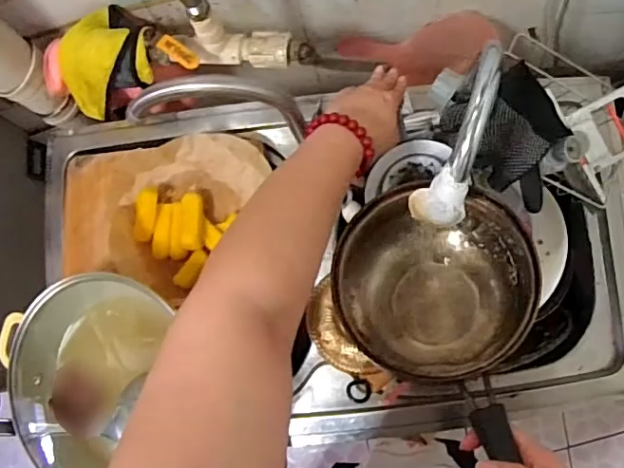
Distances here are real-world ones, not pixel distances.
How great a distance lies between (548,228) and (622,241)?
0.095m

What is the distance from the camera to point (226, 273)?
353mm

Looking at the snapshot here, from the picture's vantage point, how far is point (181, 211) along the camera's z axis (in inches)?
26.63

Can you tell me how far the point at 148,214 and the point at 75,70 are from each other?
0.206m

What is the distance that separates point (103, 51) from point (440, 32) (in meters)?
0.485

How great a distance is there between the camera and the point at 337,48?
3.010 feet

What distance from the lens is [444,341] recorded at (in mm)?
535

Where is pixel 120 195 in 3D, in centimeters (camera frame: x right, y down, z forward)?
(-25.0, -4.4, 72.2)

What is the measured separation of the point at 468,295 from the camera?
541mm

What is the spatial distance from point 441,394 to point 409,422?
0.052 m

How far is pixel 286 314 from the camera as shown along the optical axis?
38.1cm

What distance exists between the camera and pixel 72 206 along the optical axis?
2.429 ft

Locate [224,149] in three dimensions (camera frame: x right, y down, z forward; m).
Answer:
(-0.106, -0.095, 0.679)

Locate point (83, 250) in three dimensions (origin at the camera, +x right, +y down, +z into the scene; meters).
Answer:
(-0.305, 0.024, 0.728)

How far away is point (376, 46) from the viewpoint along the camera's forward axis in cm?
87.6

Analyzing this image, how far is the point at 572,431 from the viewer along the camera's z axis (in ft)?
4.331
